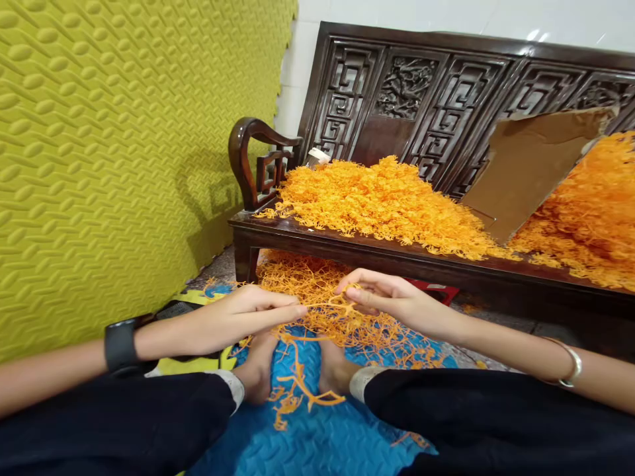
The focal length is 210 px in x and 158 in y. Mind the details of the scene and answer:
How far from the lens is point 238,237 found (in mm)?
497

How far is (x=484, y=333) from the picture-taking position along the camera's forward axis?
0.179 metres

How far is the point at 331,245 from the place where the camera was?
479 mm

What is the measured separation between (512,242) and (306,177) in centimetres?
63.1

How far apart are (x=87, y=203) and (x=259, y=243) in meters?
0.306

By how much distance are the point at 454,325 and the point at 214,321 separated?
192mm

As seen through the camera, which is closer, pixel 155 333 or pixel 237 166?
pixel 155 333

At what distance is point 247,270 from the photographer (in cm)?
58.5

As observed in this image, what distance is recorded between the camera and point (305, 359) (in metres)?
0.487

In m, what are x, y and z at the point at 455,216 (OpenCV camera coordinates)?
(0.364, -0.076, 0.578)

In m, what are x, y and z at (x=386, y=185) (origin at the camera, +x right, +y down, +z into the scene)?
(0.177, -0.180, 0.551)

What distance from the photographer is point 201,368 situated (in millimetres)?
415

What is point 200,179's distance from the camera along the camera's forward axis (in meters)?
0.541

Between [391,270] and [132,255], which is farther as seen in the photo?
[391,270]

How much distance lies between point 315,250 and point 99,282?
0.413 meters

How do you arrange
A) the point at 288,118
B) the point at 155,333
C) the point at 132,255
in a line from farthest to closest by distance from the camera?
the point at 288,118
the point at 132,255
the point at 155,333

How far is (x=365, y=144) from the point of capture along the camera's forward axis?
774 mm

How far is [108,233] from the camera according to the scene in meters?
0.334

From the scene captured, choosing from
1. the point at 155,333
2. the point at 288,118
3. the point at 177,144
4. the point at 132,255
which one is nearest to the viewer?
the point at 155,333

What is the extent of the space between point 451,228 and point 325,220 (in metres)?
0.310

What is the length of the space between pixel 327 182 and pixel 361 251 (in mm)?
296

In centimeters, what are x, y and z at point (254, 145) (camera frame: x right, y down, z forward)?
(-23.5, -45.5, 76.0)

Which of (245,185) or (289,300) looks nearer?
(289,300)
